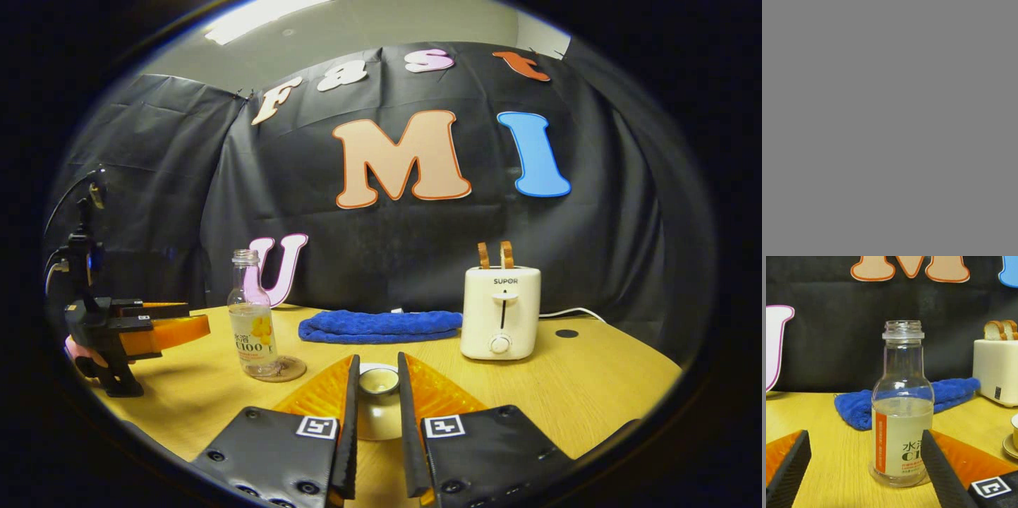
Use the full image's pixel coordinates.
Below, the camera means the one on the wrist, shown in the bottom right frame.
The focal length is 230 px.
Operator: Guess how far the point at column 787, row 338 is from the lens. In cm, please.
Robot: 51.8 centimetres or so.
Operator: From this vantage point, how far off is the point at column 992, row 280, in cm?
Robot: Approximately 56.1 centimetres.
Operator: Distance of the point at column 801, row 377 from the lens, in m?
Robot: About 0.561 metres from the camera.
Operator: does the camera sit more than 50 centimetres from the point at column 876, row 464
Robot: no
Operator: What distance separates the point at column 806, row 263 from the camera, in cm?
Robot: Somewhere near 45.8 centimetres.
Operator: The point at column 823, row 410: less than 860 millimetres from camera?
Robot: yes
